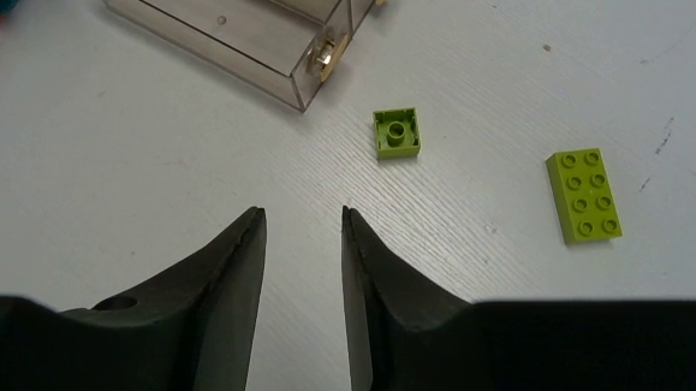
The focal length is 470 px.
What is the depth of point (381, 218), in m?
0.354
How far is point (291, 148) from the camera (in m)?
0.377
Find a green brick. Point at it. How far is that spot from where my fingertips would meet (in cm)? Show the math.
Where the fingertips would meet: pixel (302, 219), depth ~ 14.9 cm
Green brick: pixel (584, 202), depth ~ 32.1 cm
Forward = object depth - fingertip depth = 32.1 - 14.9 = 17.2 cm
Right of the fingertips ~ 18.6 cm
Down from the fingertips ~ 0.8 cm
Total distance = sqrt(forward**2 + right**2 + down**2) = sqrt(17.2**2 + 18.6**2 + 0.8**2) = 25.3 cm
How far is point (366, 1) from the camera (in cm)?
38.3
